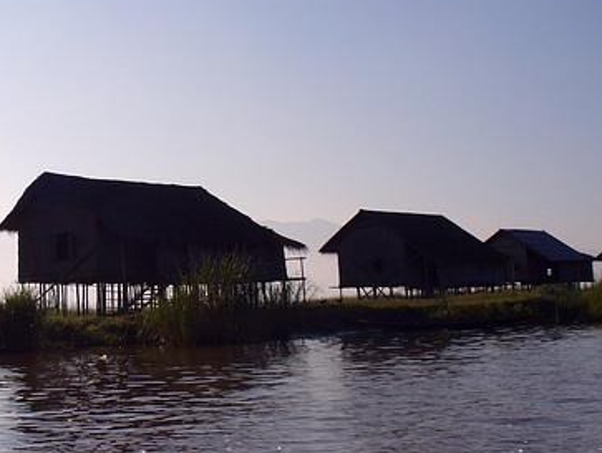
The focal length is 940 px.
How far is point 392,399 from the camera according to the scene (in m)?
11.5

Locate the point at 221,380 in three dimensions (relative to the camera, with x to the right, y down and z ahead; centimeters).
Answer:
(-117, 226, 1368)

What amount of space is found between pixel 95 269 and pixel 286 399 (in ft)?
65.6

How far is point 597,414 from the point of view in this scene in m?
10.0

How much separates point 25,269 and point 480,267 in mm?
22989

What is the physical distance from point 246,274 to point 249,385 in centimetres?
758

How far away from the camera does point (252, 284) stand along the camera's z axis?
20840 mm

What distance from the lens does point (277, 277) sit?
34.7m

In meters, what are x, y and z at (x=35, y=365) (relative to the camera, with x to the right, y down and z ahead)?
(-4.89, 2.58, 16.97)

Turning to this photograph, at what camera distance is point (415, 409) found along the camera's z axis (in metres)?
10.6

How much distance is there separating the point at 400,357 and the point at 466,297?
59.0ft

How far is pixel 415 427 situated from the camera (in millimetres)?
9258

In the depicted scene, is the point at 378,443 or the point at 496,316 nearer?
the point at 378,443

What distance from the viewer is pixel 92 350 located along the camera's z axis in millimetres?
20361

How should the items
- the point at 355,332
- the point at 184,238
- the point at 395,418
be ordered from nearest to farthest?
the point at 395,418 → the point at 355,332 → the point at 184,238

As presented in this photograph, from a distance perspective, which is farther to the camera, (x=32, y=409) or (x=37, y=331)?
(x=37, y=331)

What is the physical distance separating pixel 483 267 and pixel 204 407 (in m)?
37.3

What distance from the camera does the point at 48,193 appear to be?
105 feet

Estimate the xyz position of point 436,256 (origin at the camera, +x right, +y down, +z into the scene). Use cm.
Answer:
(593, 132, 4182)

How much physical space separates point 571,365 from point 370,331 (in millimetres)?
10730

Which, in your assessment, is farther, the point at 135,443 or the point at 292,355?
the point at 292,355

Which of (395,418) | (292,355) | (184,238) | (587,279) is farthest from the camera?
(587,279)

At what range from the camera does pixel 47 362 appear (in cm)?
1766
